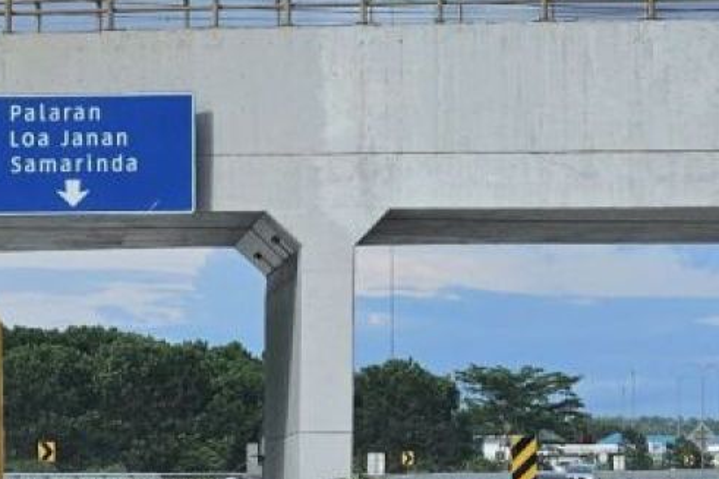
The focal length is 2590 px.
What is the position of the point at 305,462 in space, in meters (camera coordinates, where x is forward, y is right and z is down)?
(46.58, -0.98, 4.00)

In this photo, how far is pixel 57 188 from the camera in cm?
4576

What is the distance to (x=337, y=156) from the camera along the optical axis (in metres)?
45.7

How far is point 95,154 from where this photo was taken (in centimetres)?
4586

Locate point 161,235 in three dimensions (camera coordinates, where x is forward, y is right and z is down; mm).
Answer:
(51001, -3879, -84)

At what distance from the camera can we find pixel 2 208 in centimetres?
4599

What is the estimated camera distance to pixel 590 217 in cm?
4631

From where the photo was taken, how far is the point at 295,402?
46992 millimetres

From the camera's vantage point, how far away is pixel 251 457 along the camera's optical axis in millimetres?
74913

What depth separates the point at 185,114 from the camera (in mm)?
45701

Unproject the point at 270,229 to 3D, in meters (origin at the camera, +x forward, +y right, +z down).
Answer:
(47.18, -1.62, -0.19)

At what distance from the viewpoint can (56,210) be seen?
45847mm
